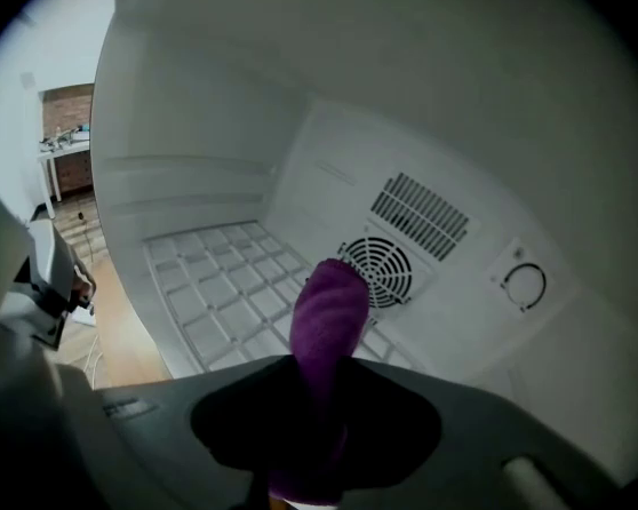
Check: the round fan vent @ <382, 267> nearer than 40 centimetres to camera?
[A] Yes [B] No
A
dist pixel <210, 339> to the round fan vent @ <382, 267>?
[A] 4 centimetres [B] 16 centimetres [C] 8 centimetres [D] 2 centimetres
B
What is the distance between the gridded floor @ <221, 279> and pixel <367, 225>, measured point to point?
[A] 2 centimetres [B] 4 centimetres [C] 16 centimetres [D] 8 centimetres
C
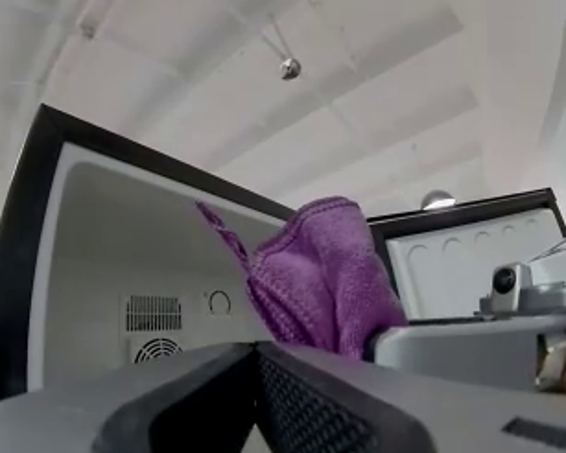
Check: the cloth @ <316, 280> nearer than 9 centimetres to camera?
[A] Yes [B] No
B
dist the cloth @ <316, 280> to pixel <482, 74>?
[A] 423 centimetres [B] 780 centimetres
A
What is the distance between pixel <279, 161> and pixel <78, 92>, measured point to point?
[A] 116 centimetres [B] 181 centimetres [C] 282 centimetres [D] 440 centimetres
C
